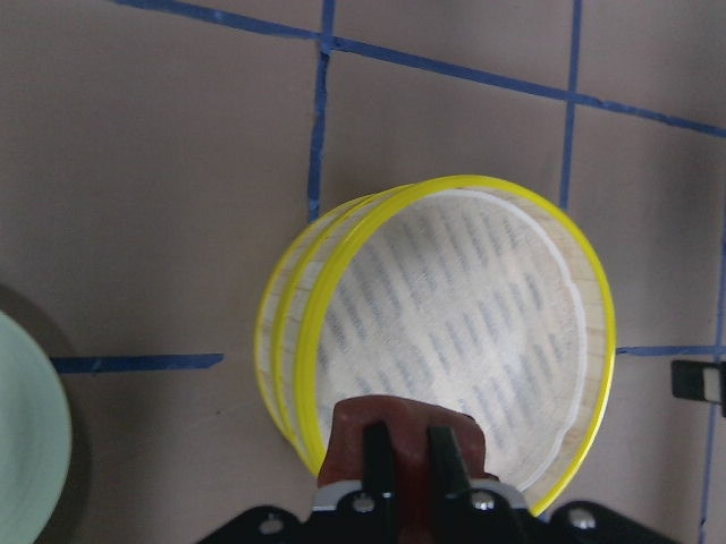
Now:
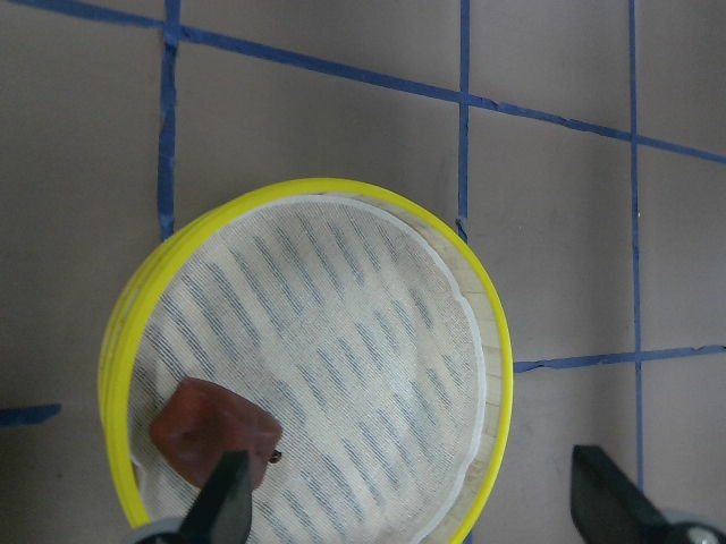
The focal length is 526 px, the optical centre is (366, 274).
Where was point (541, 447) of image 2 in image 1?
[619, 426]
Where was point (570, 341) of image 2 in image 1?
[653, 330]
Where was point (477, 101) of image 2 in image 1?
[583, 99]
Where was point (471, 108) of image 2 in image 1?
[577, 106]
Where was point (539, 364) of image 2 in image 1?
[622, 350]
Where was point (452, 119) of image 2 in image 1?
[559, 117]
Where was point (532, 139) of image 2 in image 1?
[632, 137]
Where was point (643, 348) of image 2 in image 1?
[723, 342]
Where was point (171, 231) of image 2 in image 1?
[317, 214]
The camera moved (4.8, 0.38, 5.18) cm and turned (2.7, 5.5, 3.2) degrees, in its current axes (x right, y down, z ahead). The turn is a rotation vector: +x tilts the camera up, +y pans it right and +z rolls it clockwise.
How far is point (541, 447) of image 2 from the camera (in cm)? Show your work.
Match in image 1: (619, 426)
Lens distortion: small
Without the rotation = (619, 426) rotated by (-2.7, -5.5, -3.2) degrees = (571, 434)
Shift in x = 571 - 541 = 30 px
Pixels from centre = 571 - 366 = 205 px
Depth = (focal length × move right - pixels from centre × move ahead) / shift = (526 × 4.8 - 205 × 5.18) / 30 = (2524.8 - 1061.9) / 30 = 1462.9 / 30 = 48.8 cm
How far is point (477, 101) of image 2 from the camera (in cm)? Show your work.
Match in image 1: (583, 99)
Lens distortion: small
Without the rotation = (583, 99) rotated by (-2.7, -5.5, -3.2) degrees = (515, 121)
Shift in x = 515 - 477 = 38 px
Pixels from centre = 515 - 366 = 149 px
Depth = (focal length × move right - pixels from centre × move ahead) / shift = (526 × 4.8 - 149 × 5.18) / 38 = (2524.8 - 771.82) / 38 = 1752.98 / 38 = 46.1 cm
